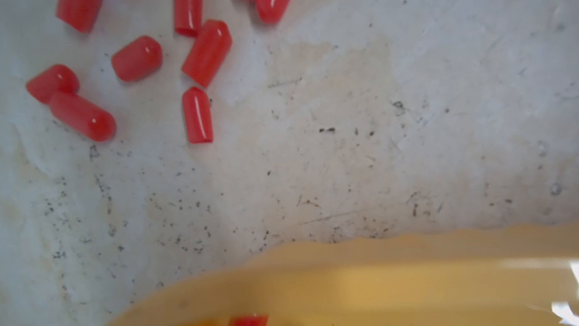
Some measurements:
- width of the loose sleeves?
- 10 millimetres
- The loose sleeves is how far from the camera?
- 91 millimetres
